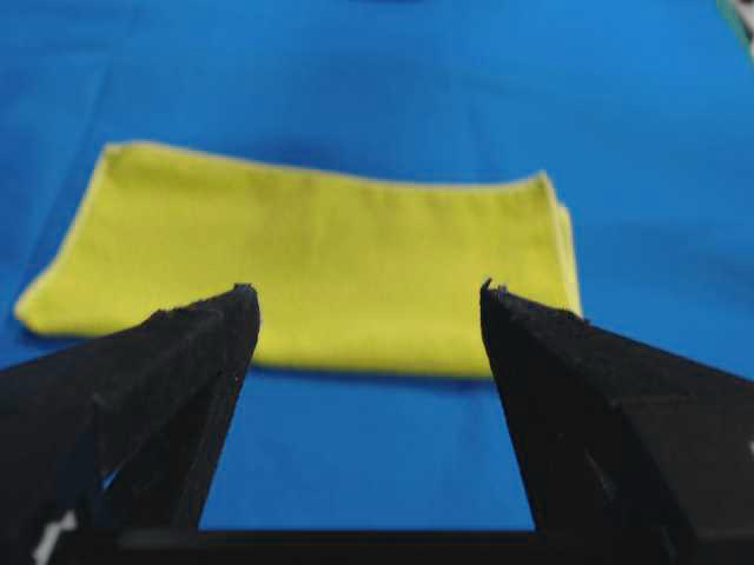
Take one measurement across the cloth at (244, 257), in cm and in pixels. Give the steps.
Real span ≈ 28.2 cm
Edge pixels: (63, 243), (575, 283)
Span in pixels = sqrt((575 - 63)^2 + (283 - 243)^2) = 514 px
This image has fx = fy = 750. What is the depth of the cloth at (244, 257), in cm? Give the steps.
Distance = focal length * real span / span in pixels = 750 * 28.2 / 514 = 41.1 cm
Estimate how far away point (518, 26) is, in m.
0.545
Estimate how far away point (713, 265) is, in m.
0.425
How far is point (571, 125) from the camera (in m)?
0.485
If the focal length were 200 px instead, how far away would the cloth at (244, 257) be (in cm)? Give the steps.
Distance = focal length * real span / span in pixels = 200 * 28.2 / 514 = 11.0 cm
